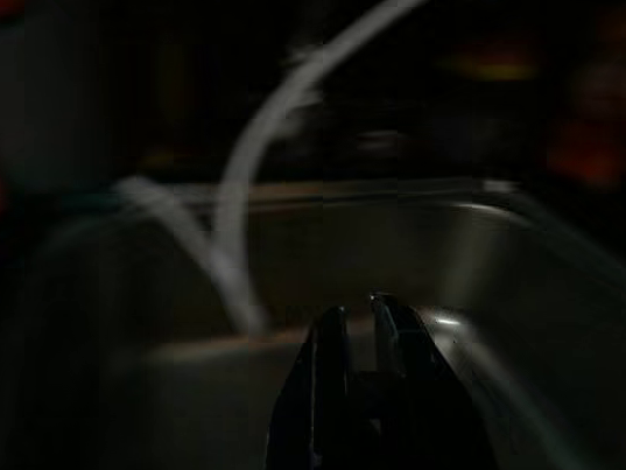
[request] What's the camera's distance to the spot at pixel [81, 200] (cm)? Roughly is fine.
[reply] 41 cm.
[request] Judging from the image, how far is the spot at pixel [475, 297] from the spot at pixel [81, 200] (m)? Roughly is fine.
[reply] 0.43 m.
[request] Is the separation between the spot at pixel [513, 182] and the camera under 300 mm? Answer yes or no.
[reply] No.
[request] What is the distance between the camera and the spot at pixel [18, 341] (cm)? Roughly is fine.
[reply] 30 cm.
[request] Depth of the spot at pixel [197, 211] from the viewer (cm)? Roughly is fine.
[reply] 44 cm.
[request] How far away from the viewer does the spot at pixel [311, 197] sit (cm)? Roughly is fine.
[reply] 46 cm.
